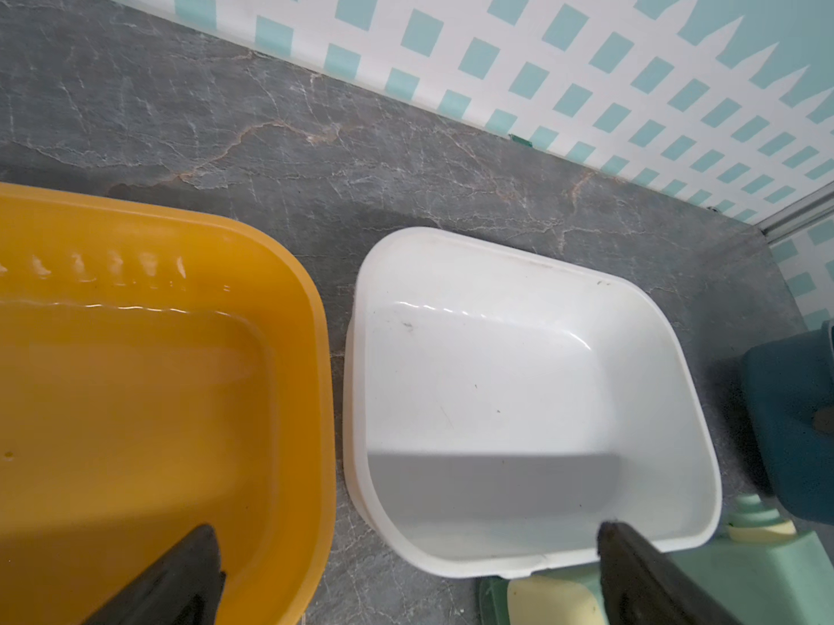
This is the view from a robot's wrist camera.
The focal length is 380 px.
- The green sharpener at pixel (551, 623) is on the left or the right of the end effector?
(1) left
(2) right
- (2)
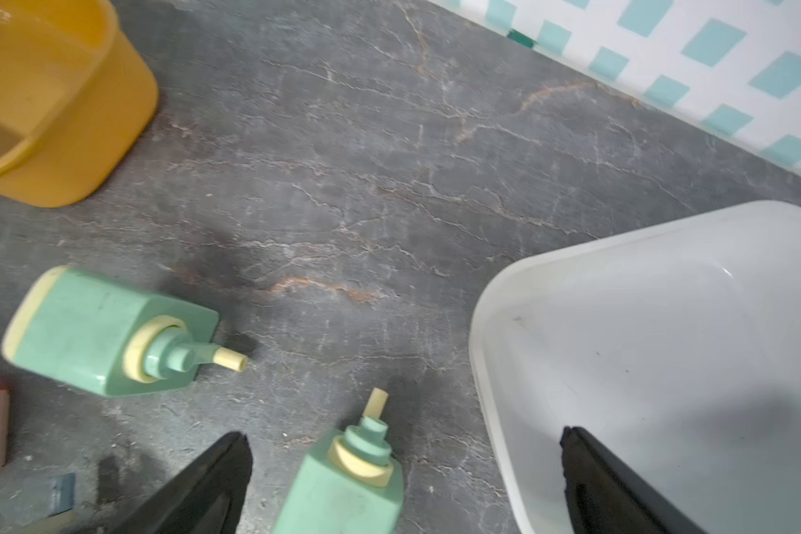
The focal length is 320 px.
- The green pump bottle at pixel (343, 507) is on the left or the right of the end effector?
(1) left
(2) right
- (1)
